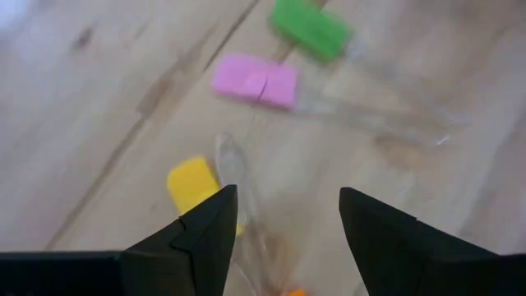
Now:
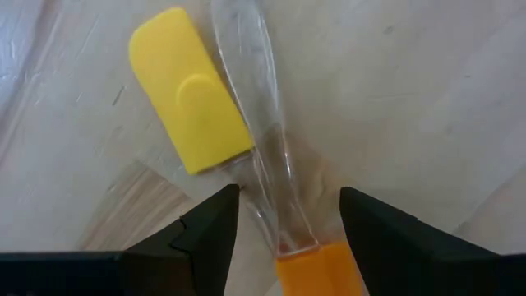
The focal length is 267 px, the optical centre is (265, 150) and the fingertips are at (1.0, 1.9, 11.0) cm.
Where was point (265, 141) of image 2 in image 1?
[248, 229]
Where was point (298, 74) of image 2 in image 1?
[265, 190]
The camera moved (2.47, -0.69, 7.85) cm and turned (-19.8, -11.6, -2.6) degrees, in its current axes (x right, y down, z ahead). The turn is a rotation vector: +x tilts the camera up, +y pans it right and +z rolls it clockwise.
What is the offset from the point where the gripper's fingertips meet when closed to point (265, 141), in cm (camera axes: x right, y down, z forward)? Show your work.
Same point in image 1: (248, 229)
Lens distortion: small
Without the rotation = (248, 229) rotated by (19.8, 11.6, 2.6) degrees = (301, 135)
Disparity in x = 301 - 265 = 36 px
Pixels from centre = 301 - 265 = 36 px
Depth = (focal length × move right - pixels from centre × move ahead) / disparity = (267 × 2.47 - 36 × 7.85) / 36 = (659.49 - 282.6) / 36 = 376.89 / 36 = 10.5 cm
Right of the camera = (x - centre x) × depth / focal length = (265 - 265) × 10.5 / 267 = 0.0 cm
Down from the camera = (y - centre y) × depth / focal length = (141 - 150) × 10.5 / 267 = -0.4 cm
Offset = (right, down, depth) - fingertips = (0.0, -0.4, 10.5) - (1.0, 1.9, 11.0) = (-1.0, -2.3, -0.5) cm
Between the fingers? no
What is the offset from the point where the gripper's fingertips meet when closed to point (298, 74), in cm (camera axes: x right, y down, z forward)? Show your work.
Same point in image 1: (265, 190)
Lens distortion: small
Without the rotation = (265, 190) rotated by (19.8, 11.6, 2.6) degrees = (321, 98)
Disparity in y = 98 - 74 = 24 px
Pixels from centre = 98 - 150 = -52 px
Depth = (focal length × move down - pixels from centre × move ahead) / disparity = (267 × (-0.69) - (-52) × 7.85) / 24 = (-184.23 - (-408.2)) / 24 = 223.97 / 24 = 9.3 cm
Right of the camera = (x - centre x) × depth / focal length = (298 - 265) × 9.3 / 267 = 1.1 cm
Down from the camera = (y - centre y) × depth / focal length = (74 - 150) × 9.3 / 267 = -2.6 cm
Offset = (right, down, depth) - fingertips = (1.1, -2.6, 9.3) - (1.0, 1.9, 11.0) = (0.1, -4.5, -1.7) cm
Between the fingers? no
